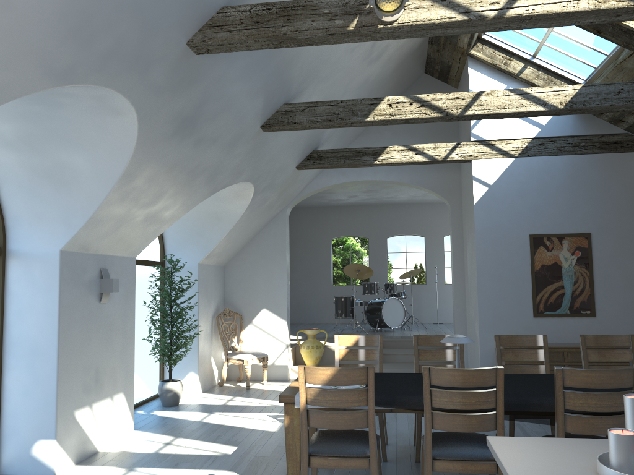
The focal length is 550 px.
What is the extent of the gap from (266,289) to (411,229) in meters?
5.87

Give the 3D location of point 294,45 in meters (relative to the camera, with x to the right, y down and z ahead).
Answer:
(-0.15, -1.29, 3.68)

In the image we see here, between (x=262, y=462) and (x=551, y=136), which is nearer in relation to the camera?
(x=262, y=462)

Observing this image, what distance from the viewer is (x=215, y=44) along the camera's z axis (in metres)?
3.65

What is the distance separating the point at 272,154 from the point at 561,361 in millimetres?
4210

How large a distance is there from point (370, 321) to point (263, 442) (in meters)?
6.42

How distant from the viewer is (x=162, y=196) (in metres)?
5.16

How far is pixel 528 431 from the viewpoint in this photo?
216 inches

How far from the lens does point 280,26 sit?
3.55m

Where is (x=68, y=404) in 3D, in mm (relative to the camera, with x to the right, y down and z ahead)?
(-2078, 1395, 4589)

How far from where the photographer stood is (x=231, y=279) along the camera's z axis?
8.82 meters

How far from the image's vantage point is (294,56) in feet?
16.2

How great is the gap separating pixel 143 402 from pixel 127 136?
4.19 m

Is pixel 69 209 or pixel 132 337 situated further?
pixel 132 337

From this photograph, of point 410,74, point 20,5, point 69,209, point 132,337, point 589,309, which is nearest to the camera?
point 20,5

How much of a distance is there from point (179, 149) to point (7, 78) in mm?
1967

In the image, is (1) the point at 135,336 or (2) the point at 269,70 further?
(1) the point at 135,336

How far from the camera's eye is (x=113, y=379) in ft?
17.5

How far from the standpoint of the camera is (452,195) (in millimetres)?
8425

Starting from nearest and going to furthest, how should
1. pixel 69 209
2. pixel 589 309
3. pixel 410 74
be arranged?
pixel 69 209 < pixel 589 309 < pixel 410 74

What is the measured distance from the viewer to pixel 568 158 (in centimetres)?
700

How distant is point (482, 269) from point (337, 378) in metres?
4.29

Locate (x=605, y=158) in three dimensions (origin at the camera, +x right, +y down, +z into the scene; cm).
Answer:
(365, -100, 693)
